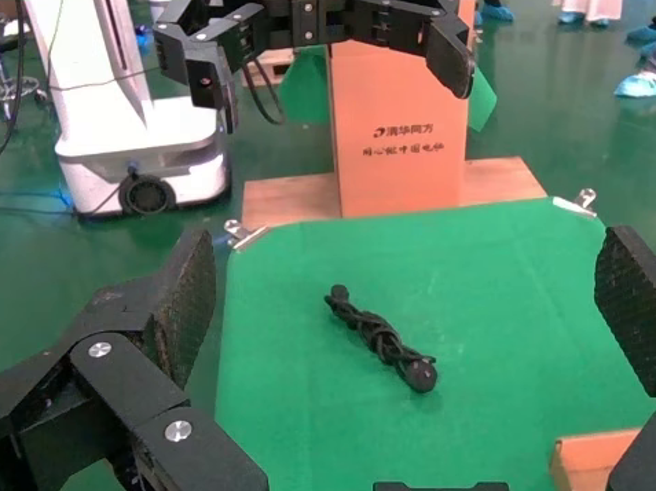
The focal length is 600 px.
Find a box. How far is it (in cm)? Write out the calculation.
Position in the image: (398, 114)
Edge pixels: (333, 130), (466, 123)
Span in pixels = sqrt((466 - 333)^2 + (130 - 123)^2) = 133 px
Real span ≈ 40.3 cm
Depth = focal length * real span / span in pixels = 600 * 40.3 / 133 = 181.8 cm
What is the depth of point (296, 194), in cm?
224.7
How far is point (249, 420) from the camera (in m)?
0.665
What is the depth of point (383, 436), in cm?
64.3
